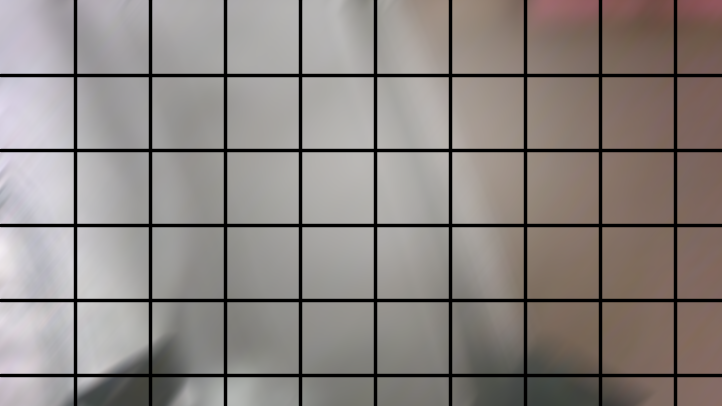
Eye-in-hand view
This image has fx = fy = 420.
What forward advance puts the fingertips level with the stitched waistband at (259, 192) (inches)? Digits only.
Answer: 0.7
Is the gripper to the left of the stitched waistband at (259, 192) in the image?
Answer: No.
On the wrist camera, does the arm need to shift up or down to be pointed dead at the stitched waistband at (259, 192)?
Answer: up
